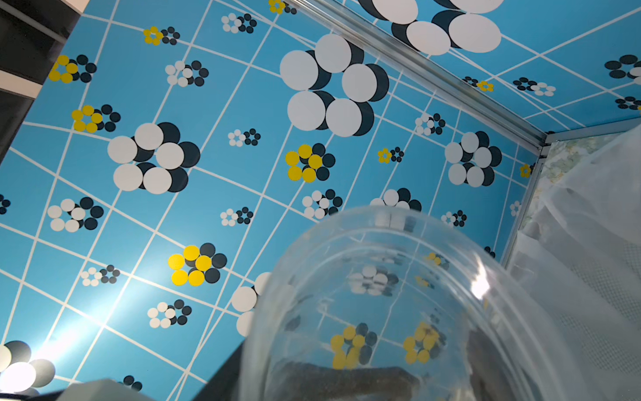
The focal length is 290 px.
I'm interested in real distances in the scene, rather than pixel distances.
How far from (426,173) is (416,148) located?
5.7 cm

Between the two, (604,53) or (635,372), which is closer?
(635,372)

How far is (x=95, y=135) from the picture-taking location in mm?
582

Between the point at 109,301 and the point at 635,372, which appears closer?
the point at 635,372

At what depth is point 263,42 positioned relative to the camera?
22.73 inches

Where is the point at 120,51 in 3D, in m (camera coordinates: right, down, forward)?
(-0.361, -0.257, 0.572)

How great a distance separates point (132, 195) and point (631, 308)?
0.71m

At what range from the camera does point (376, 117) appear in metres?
0.60

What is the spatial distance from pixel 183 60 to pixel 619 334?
0.71 metres

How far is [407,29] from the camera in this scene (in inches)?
20.51

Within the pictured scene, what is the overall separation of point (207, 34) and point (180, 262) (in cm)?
40.7

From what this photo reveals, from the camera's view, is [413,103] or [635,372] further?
[413,103]

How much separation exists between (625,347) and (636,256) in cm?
7.0

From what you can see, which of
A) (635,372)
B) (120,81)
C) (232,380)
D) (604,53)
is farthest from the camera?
(120,81)

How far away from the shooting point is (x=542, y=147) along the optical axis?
60.3cm

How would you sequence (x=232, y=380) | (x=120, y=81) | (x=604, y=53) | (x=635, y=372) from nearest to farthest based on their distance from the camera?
(x=232, y=380), (x=635, y=372), (x=604, y=53), (x=120, y=81)

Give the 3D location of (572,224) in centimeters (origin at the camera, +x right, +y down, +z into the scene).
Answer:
(20.7, 1.9, 21.7)

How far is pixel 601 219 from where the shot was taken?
0.21 meters

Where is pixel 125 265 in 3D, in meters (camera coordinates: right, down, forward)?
(-0.351, 0.106, 0.601)

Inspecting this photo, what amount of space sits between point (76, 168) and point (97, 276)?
0.18 metres

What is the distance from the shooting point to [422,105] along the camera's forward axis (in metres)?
0.60

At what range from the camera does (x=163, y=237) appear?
60.0 centimetres

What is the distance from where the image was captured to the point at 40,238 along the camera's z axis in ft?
1.94
